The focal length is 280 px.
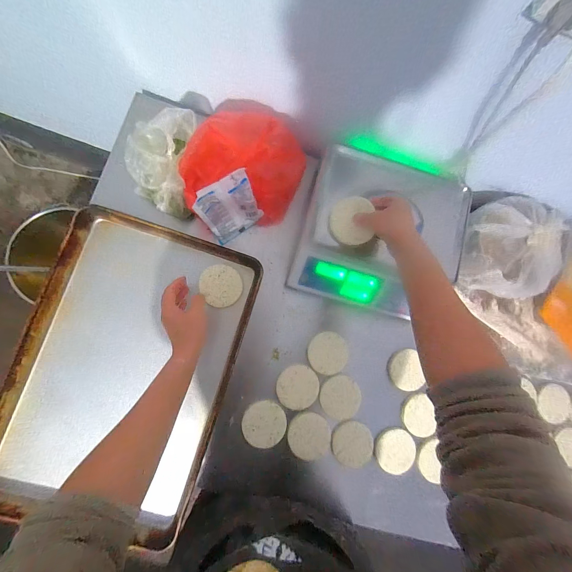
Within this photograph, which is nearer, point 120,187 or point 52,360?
point 52,360

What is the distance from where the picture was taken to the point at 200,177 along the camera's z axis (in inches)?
22.78

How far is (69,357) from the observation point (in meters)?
0.620

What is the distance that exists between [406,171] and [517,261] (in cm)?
31.5

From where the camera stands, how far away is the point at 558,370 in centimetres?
74.4

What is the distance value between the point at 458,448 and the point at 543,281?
0.504 meters

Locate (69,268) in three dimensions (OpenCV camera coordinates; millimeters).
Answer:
(-461, -36, 600)

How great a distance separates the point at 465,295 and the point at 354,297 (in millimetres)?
316

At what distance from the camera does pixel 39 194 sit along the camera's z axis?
4.546 ft

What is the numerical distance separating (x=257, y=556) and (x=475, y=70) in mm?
749

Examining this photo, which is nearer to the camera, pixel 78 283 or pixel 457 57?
pixel 457 57

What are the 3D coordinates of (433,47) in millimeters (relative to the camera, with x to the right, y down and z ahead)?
(234, -379, 447)

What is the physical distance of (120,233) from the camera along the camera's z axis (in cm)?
62.8

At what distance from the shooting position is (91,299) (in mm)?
631

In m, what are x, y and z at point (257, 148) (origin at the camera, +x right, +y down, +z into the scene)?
(-0.053, -0.256, 0.525)

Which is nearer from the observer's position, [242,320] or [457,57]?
[457,57]

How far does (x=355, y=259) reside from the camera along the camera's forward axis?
1.948 feet

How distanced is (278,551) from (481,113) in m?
0.743

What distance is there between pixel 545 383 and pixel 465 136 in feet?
2.150

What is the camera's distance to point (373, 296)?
64.2 centimetres

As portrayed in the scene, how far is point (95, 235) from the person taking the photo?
612mm
